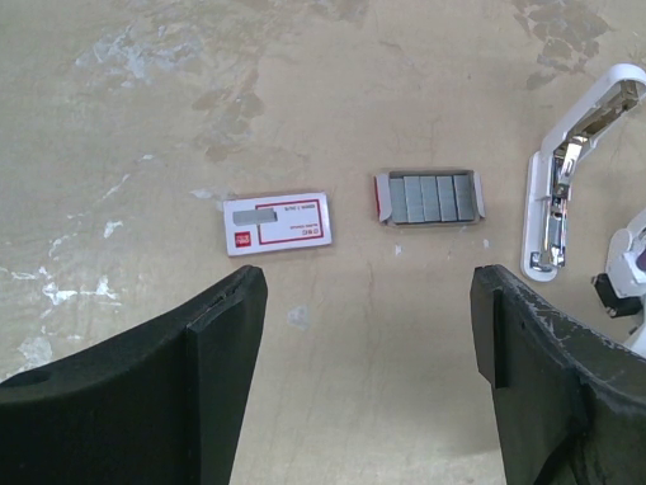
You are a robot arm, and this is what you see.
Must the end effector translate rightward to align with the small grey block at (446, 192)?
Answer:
yes
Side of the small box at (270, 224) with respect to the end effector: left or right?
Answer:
left
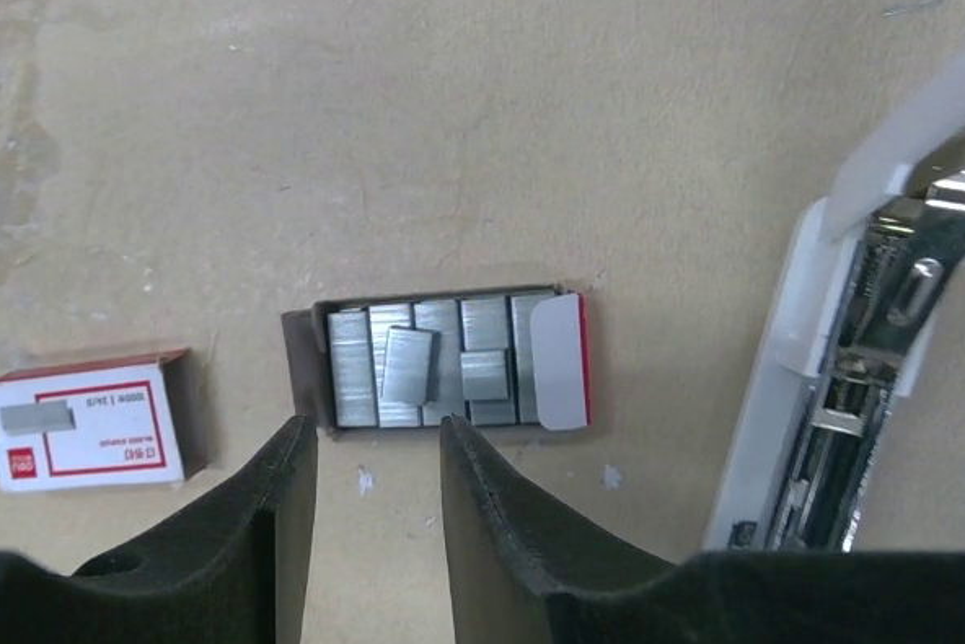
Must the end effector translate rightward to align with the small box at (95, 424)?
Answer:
no
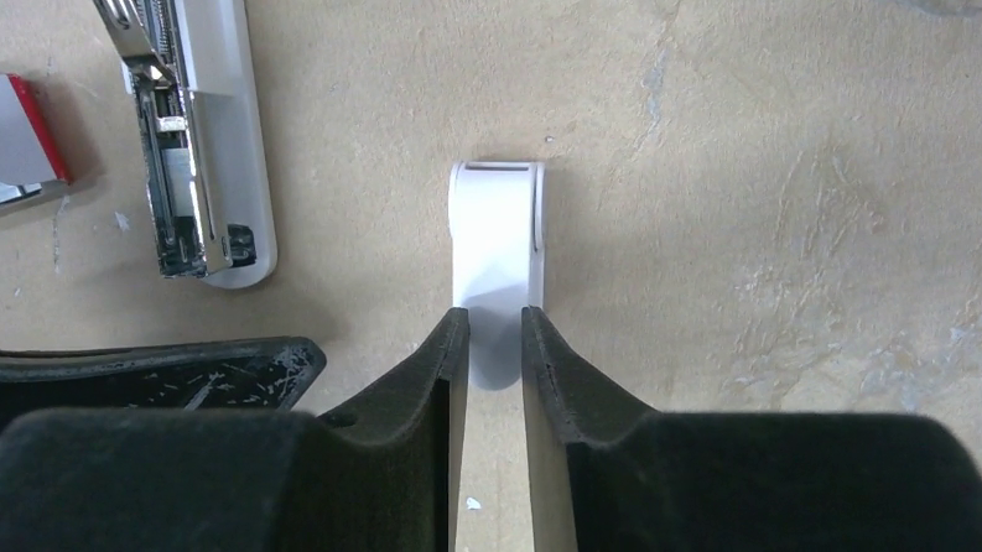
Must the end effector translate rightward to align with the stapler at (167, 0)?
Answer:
no
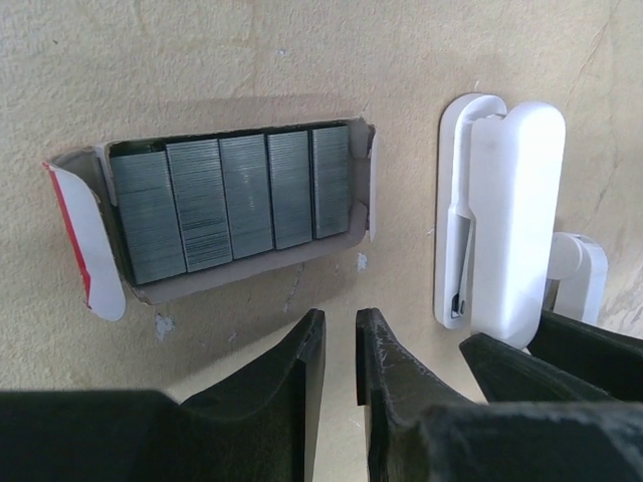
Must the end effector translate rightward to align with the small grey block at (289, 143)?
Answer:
no
